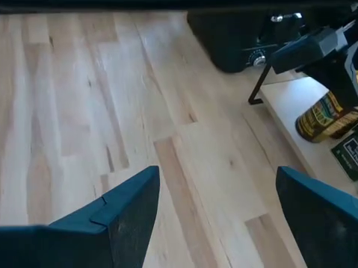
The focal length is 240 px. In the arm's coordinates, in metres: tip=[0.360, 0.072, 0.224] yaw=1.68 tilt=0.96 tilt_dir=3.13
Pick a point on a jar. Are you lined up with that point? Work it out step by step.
Jar: at (324, 117)
Spot straight below the gripper: (171, 252)
Gap right in the picture ≈ 0.202 m
Gap up in the picture ≈ 0.168 m
Picture right, in the arm's axes = (cos(yaw), sin(yaw)) = (cos(1.68), sin(1.68)) = (-0.109, 0.994)
Picture up, in the arm's axes = (-sin(yaw), cos(yaw)) = (-0.994, -0.109)
Move = gap right × picture right + gap up × picture up = 0.202 × (-0.109, 0.994) + 0.168 × (-0.994, -0.109) = (-0.189, 0.182) m
Goal = tip + move = (0.360, 0.072) + (-0.189, 0.182) = (0.171, 0.254) m
Length of the move = √((-0.189)² + 0.182²) = 0.262 m
Lined up (within 0.02 m)? 0.262 ≥ 0.02, so no
